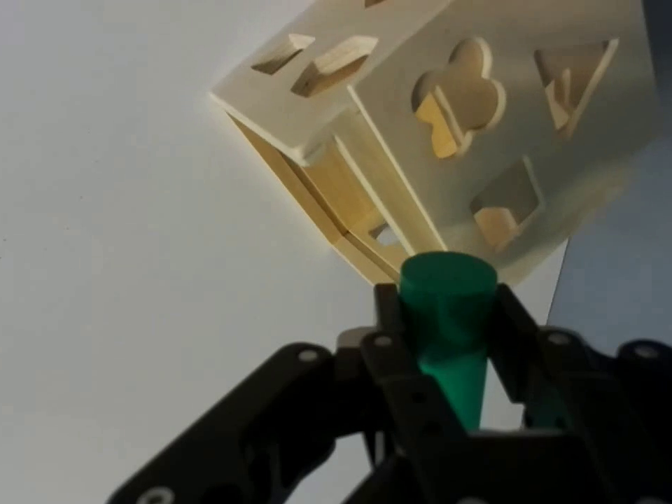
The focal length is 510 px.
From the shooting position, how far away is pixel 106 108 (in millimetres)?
278

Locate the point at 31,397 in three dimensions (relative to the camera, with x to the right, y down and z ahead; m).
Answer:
(-0.190, 0.091, 0.327)

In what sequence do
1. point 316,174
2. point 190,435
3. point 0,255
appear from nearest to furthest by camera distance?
point 190,435
point 0,255
point 316,174

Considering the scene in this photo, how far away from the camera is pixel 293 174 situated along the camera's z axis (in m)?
0.336

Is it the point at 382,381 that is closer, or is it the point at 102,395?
the point at 382,381

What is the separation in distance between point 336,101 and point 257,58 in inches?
4.48

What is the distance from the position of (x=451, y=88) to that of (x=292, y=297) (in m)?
0.221

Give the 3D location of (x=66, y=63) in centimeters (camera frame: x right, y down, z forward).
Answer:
(-13.5, -9.5, 26.2)

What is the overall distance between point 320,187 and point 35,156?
16.5 cm

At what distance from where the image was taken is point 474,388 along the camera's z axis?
15.8 cm

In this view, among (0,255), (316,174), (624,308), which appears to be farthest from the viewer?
(624,308)

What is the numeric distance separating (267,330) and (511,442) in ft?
1.002

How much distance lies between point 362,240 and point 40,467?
26.6 cm

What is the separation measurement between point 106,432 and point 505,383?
313 millimetres

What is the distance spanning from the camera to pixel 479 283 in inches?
5.82

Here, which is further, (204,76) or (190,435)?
(204,76)

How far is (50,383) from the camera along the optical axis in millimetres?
329

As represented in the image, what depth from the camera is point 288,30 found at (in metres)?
0.286

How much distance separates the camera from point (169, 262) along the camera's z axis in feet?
1.082

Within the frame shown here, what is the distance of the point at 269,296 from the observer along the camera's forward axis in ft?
1.225

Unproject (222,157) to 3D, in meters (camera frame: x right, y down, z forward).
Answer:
(-0.069, -0.058, 0.316)

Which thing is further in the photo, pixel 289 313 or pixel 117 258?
pixel 289 313

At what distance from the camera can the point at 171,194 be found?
1.024ft
